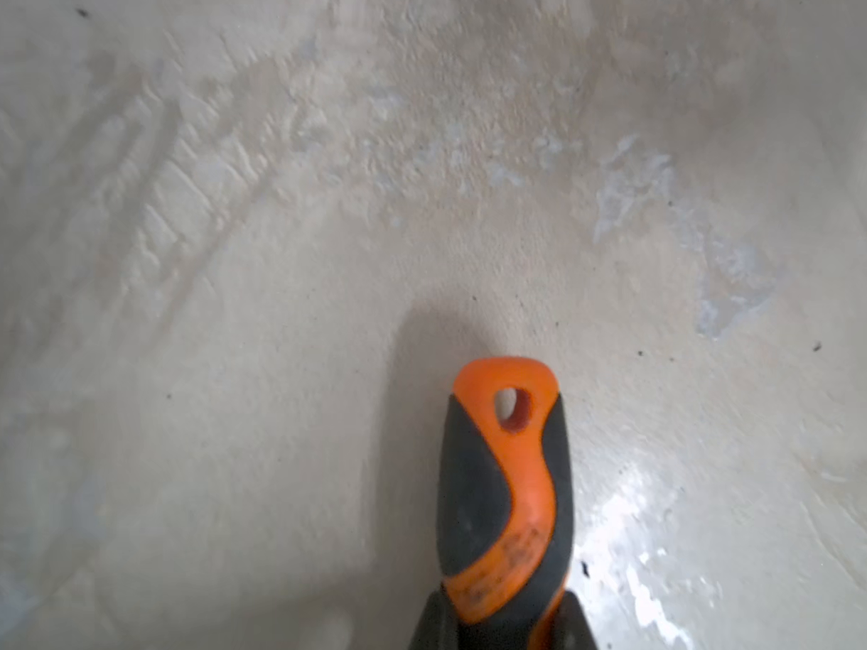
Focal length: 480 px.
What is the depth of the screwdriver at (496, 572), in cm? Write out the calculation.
True size ~ 2.2 cm
Edge pixels: (441, 572), (567, 572)
Size in the image = 567 - 441 = 126 px
Distance from the camera = focal length * true size / size in the image = 480 * 2.2 / 126 = 8.4 cm
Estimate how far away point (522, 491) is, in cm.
8.0
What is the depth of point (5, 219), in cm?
9.0
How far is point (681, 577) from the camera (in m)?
0.12
